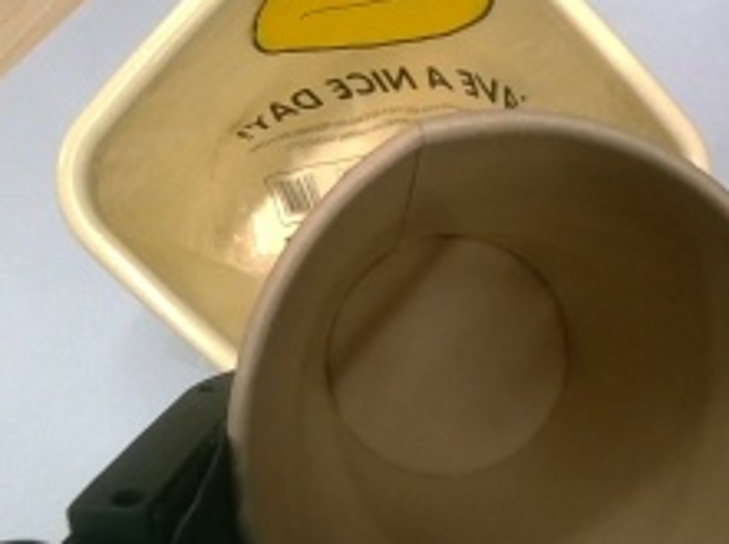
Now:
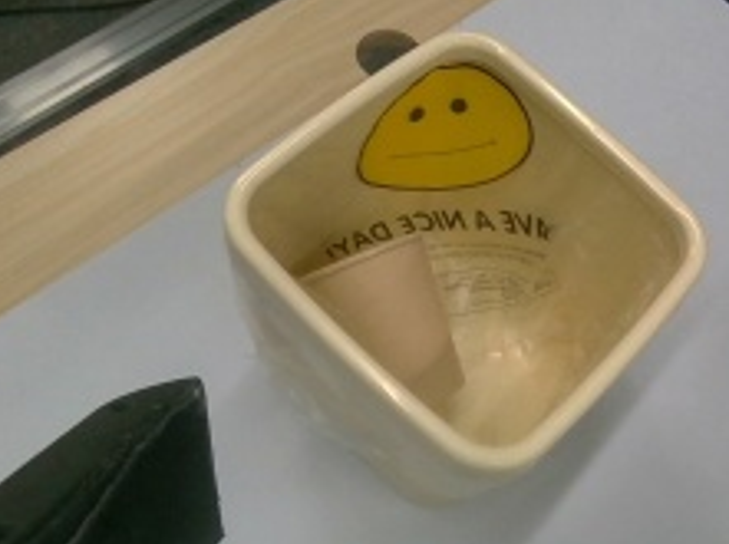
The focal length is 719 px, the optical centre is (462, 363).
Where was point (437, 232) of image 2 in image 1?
[378, 95]
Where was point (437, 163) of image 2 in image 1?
[367, 14]
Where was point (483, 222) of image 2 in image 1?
[437, 80]
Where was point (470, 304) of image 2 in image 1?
hidden
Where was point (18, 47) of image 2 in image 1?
out of view
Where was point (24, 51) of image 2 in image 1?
out of view
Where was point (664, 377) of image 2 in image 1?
hidden
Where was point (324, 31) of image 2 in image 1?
out of view
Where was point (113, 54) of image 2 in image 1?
out of view
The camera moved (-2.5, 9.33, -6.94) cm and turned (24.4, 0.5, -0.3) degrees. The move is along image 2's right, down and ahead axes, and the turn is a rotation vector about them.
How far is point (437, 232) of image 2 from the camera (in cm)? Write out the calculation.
Same point in image 1: (378, 95)
Lens distortion: small
Corrected for the turn = (378, 95) rotated by (-24.4, -0.5, 0.3) degrees = (377, 412)
Shift in y = 412 − 232 = 180 px
Pixels from centre = 412 − 363 = 49 px
Depth = (focal length × move down − pixels from centre × move ahead) ÷ shift = (719 × 9.33 − 49 × (-6.94)) ÷ 180 = (6708.27 − (-340.06)) ÷ 180 = 7048.33 ÷ 180 = 39.2 cm
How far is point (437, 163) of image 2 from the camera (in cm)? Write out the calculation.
Same point in image 1: (367, 14)
Lens distortion: small
Corrected for the turn = (367, 14) rotated by (-24.4, -0.5, 0.3) degrees = (371, 344)
Shift in y = 344 − 163 = 181 px
Pixels from centre = 344 − 363 = -19 px
Depth = (focal length × move down − pixels from centre × move ahead) ÷ shift = (719 × 9.33 − (-19) × (-6.94)) ÷ 181 = (6708.27 − 131.86) ÷ 181 = 6576.41 ÷ 181 = 36.3 cm
